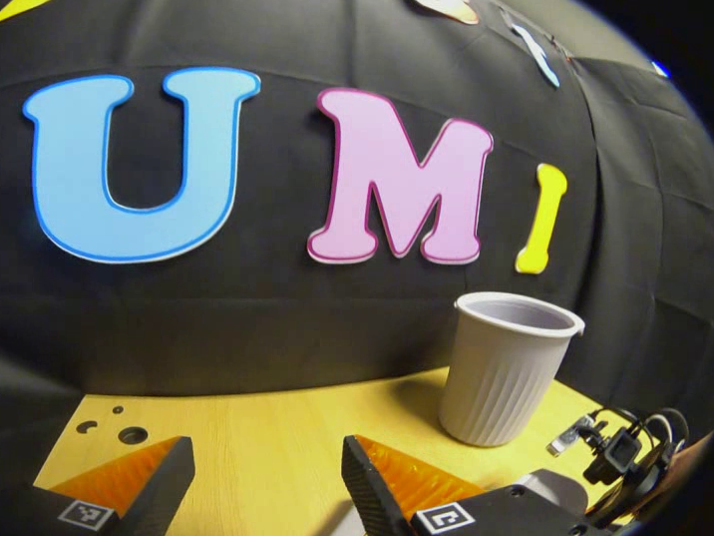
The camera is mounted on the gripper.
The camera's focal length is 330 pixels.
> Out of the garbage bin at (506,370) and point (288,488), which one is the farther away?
The garbage bin at (506,370) is the farther one.
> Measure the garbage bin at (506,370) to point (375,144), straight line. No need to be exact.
I'd say 0.43 m.
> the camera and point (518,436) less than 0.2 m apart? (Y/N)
N
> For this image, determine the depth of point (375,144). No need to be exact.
Its depth is about 0.45 m.
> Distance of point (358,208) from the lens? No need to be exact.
Around 0.47 m.
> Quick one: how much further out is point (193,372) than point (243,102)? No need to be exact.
Point (193,372) is 0.10 m farther back.
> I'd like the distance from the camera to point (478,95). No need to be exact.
I'd estimate 0.55 m.
